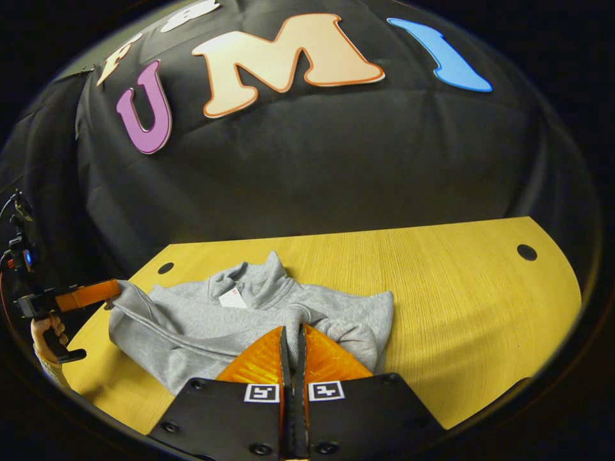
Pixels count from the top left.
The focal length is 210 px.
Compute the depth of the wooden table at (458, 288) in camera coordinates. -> 23.0 centimetres
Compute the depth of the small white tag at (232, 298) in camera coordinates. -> 31.1 centimetres
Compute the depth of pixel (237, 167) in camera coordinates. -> 41.3 centimetres
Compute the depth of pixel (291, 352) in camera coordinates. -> 10.0 centimetres
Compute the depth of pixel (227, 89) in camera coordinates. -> 30.4 centimetres
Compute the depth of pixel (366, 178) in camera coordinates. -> 37.7 centimetres
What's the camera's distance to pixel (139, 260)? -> 69.4 centimetres
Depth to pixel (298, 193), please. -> 42.4 centimetres
